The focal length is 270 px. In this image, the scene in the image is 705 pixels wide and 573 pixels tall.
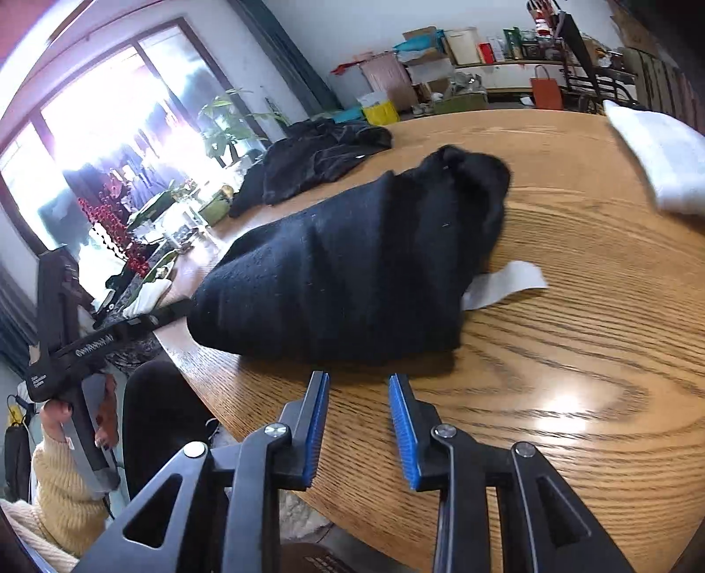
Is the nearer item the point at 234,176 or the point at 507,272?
the point at 507,272

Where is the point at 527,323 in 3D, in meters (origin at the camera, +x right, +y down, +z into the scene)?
(0.103, 0.009, 0.139)

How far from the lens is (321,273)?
151 millimetres

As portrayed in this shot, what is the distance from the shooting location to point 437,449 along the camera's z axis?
0.07 metres

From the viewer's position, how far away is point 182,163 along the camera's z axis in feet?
6.57

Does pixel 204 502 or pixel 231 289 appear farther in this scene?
pixel 231 289

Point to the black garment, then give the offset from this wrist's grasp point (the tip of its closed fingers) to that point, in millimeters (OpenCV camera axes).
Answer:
(352, 269), offset (-2, -57, 15)

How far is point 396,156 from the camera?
0.38 m

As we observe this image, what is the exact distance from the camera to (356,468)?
5.19 inches

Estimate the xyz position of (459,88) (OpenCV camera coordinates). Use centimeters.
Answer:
(74.9, -157.4, 136.2)

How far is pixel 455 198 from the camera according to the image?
139 mm

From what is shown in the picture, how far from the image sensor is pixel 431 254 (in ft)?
0.45

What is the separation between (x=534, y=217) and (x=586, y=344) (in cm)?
12.4

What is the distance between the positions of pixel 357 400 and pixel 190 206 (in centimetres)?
73.3

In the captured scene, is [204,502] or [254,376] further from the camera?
[254,376]

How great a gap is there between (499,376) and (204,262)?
520 millimetres

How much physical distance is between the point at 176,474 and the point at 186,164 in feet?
9.63

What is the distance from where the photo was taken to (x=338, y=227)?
153 millimetres
